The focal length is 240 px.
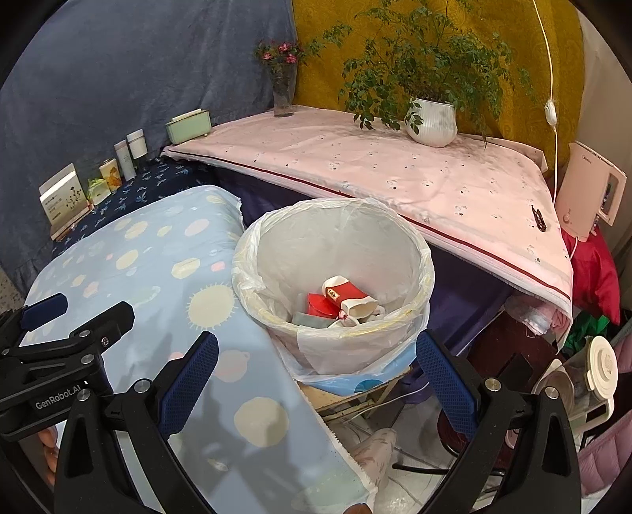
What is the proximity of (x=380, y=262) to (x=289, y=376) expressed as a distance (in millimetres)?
254

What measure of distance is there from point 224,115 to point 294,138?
2.217 feet

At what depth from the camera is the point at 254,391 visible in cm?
19.4

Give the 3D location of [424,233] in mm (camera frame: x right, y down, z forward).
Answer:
(153, -46, 328)

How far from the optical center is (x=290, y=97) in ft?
3.32

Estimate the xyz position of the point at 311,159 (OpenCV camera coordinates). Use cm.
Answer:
(-1.4, -22.3, 47.9)

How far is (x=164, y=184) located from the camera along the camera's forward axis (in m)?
0.70

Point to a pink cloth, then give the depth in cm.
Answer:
(356, 170), 43.7 cm

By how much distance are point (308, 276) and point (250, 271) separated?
0.19 m

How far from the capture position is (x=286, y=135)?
699 millimetres

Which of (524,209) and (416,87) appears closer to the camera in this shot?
(524,209)

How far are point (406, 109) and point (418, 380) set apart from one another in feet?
2.75

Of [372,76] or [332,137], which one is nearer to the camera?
[372,76]

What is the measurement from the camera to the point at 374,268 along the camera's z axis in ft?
1.39

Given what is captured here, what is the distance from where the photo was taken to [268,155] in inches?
19.85

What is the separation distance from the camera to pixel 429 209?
1.076ft

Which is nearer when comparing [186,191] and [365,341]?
[365,341]

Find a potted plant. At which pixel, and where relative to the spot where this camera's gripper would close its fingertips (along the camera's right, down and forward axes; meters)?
(431, 121), offset (0.307, -0.429, 0.400)

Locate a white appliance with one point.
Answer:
(593, 194)

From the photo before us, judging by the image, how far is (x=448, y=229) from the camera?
303mm

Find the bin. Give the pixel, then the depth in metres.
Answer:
(411, 237), 0.322 metres
